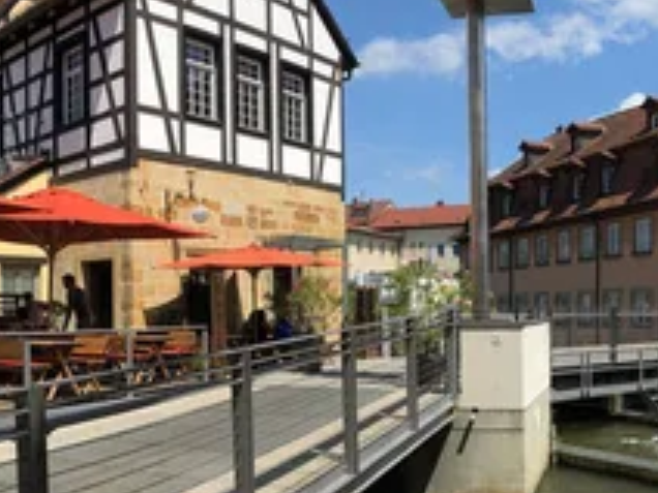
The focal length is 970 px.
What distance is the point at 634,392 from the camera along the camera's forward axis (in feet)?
65.9

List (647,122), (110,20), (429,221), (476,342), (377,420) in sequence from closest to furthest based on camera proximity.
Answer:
1. (377,420)
2. (476,342)
3. (110,20)
4. (647,122)
5. (429,221)

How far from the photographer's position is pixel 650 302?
3288cm

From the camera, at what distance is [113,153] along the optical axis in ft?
61.4

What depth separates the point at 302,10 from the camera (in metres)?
21.9

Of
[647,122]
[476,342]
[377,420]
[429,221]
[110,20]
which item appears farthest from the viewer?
[429,221]

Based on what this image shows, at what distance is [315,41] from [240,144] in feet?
11.6

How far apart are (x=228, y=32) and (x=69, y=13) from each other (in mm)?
2915

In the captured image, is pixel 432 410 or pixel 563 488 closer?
pixel 432 410

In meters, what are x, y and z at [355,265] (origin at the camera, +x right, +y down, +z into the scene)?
(2.03, 1.33, 69.79)

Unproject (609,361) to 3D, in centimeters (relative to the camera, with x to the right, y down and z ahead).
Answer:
(594, 247, 2001)

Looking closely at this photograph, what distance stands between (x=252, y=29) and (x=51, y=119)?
418cm

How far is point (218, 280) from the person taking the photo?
19.1 metres

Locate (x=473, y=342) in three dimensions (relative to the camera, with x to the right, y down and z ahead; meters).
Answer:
(1.67, 1.12, 11.21)

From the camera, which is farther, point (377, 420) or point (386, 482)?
point (386, 482)

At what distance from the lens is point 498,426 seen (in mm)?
11105

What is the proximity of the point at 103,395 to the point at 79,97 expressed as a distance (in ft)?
51.5

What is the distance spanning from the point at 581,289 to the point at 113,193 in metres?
23.4

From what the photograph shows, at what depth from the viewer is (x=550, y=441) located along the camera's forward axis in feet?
47.5

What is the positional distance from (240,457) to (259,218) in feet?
47.5

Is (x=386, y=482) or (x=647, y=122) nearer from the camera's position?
(x=386, y=482)

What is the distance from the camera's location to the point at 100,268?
19.5 meters

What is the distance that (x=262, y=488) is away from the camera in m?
7.17
